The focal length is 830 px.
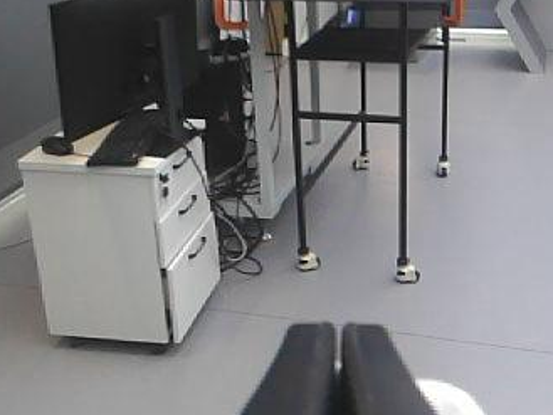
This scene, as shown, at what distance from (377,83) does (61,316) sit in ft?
6.41

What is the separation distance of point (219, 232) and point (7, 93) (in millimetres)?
1124

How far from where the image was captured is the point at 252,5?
8.581ft

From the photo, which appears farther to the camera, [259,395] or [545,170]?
[545,170]

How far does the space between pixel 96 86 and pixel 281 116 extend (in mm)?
939

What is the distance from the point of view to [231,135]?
2890 millimetres

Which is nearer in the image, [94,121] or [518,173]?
[94,121]

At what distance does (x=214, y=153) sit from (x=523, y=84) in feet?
7.18

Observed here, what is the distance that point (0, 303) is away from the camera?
280.3 centimetres

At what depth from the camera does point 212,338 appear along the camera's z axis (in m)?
2.51

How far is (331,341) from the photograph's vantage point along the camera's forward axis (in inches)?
4.34

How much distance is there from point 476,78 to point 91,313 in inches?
108.50

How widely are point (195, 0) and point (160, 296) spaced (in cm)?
86.5

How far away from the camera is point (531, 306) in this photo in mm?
2450

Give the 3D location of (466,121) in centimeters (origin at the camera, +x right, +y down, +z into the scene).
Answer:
(90.3, -40.7, 388.6)

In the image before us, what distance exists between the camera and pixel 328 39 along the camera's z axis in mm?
2661

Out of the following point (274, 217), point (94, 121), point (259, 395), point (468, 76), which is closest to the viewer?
point (259, 395)

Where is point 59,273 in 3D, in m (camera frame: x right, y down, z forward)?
(-0.622, 0.187, 2.458)

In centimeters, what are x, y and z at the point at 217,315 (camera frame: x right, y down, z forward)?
(-18.1, 33.3, 261.6)

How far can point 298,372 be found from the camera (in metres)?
0.10

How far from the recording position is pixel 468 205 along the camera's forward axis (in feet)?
10.16

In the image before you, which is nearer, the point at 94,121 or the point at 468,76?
the point at 94,121

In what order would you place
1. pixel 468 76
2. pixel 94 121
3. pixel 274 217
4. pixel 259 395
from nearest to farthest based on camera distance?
pixel 259 395 → pixel 94 121 → pixel 274 217 → pixel 468 76
